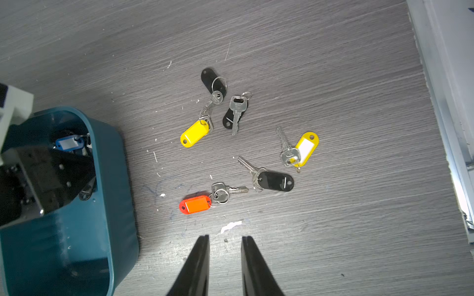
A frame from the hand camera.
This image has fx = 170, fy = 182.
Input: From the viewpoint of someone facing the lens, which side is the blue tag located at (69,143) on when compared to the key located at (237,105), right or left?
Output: Right.
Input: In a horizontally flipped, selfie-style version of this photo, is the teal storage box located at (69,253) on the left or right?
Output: Right.
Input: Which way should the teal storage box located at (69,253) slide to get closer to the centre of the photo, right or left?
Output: Right.
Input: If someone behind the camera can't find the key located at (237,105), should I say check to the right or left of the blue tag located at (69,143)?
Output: Right.
